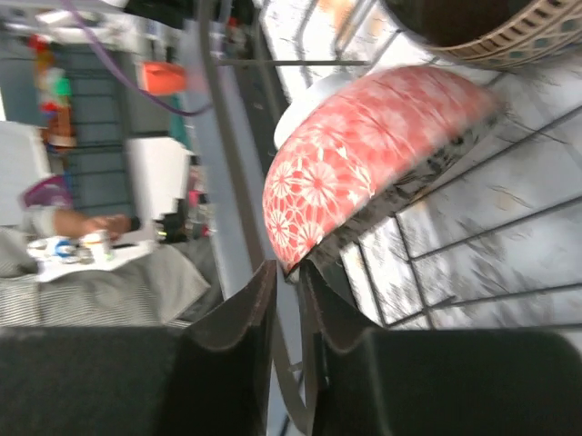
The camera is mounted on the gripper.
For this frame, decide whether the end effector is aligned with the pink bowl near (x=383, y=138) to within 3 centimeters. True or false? False.
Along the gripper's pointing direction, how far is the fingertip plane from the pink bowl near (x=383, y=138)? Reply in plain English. Roughly 1.9 centimeters.
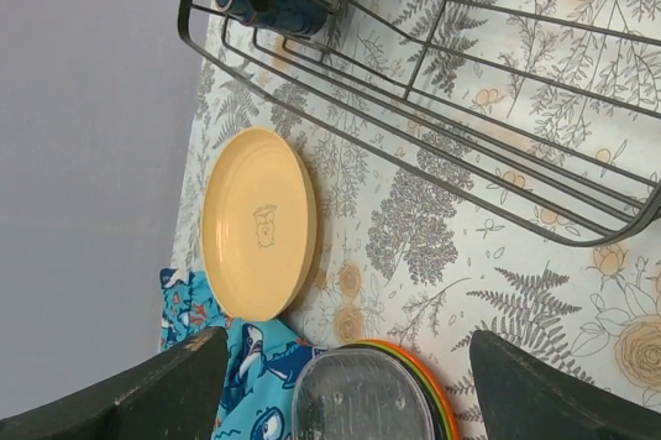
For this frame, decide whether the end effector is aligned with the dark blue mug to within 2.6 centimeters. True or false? False.
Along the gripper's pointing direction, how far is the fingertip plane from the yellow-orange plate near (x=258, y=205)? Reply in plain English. Roughly 30.8 centimeters.
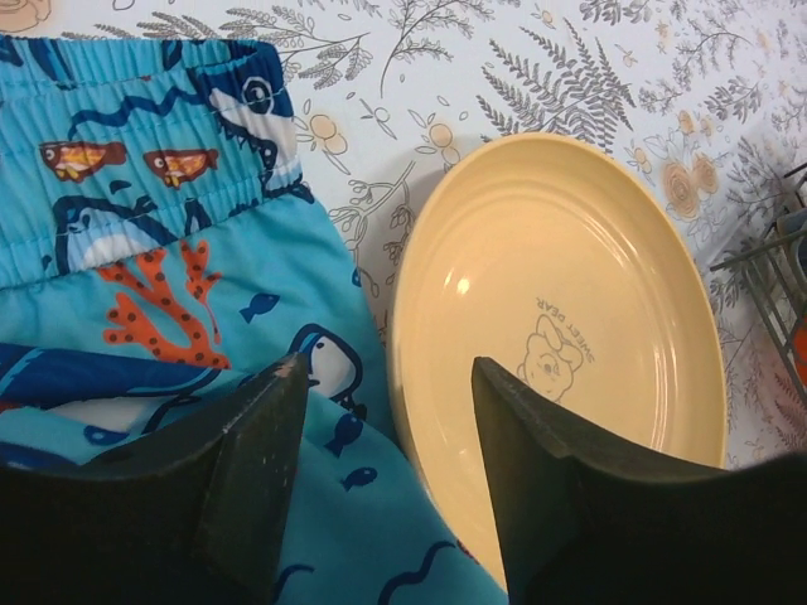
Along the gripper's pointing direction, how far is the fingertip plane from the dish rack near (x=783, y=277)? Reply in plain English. Roughly 14.6 centimeters.
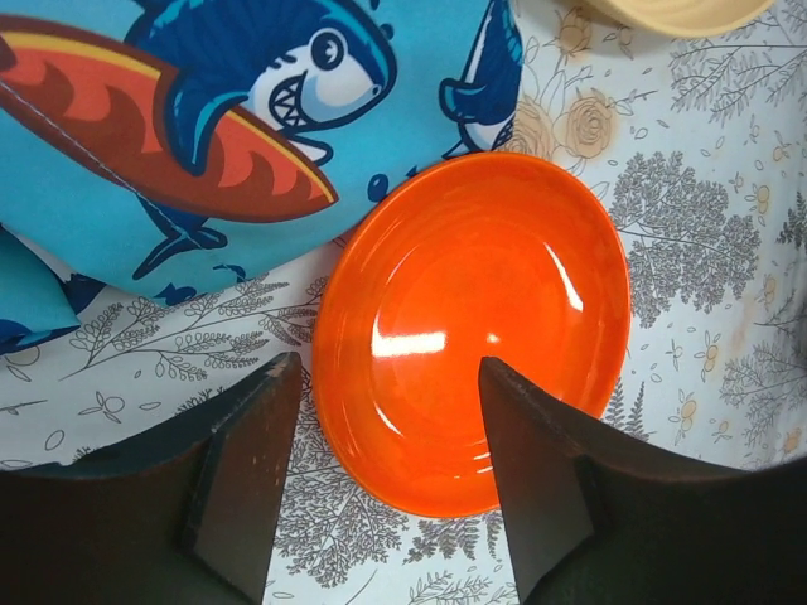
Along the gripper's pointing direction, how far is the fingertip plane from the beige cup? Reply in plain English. Roughly 14.4 centimeters.
